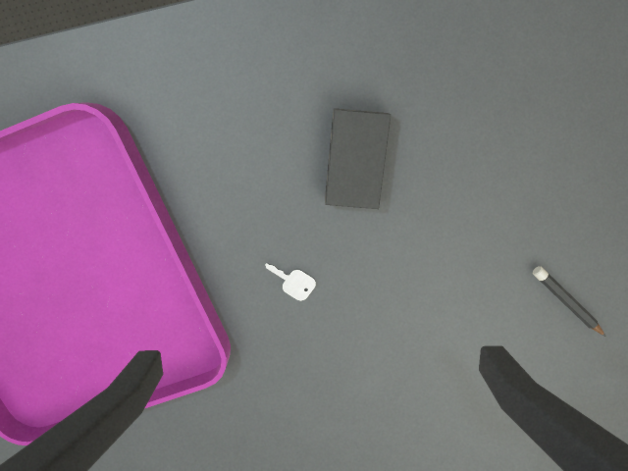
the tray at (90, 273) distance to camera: 0.46 m
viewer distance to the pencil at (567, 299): 0.46 m
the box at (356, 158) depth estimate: 0.41 m
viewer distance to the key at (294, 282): 0.46 m
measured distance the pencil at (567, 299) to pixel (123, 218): 0.44 m
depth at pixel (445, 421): 0.52 m
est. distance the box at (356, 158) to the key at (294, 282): 0.14 m
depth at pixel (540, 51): 0.40 m
